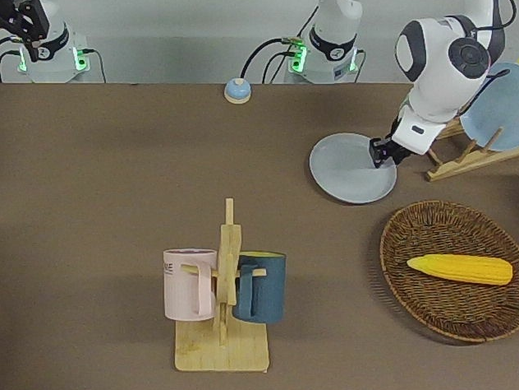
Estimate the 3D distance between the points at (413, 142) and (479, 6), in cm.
26.0
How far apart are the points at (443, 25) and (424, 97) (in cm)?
12.4
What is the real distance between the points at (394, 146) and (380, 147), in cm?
2.7
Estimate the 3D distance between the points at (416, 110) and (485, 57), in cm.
13.9
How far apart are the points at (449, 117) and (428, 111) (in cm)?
4.3
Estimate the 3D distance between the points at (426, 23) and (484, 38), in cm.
10.3
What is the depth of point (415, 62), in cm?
86.6
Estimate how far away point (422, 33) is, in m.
0.864
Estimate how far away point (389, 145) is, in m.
1.013
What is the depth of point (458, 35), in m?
0.822
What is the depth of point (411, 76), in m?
0.889
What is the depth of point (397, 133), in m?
0.911
